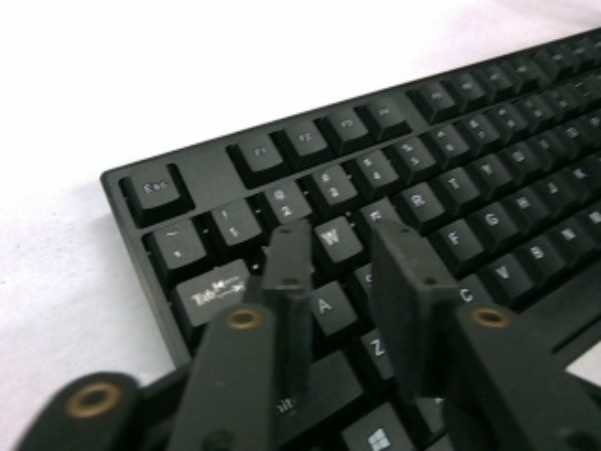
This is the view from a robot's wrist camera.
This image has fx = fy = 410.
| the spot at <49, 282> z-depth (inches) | 5.3 |
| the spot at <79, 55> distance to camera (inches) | 7.1 |
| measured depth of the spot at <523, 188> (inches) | 6.4 |
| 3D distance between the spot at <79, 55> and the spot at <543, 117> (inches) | 8.3 |
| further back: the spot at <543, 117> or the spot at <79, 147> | spot at <543, 117> |
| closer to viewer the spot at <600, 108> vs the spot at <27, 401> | spot at <27, 401> |
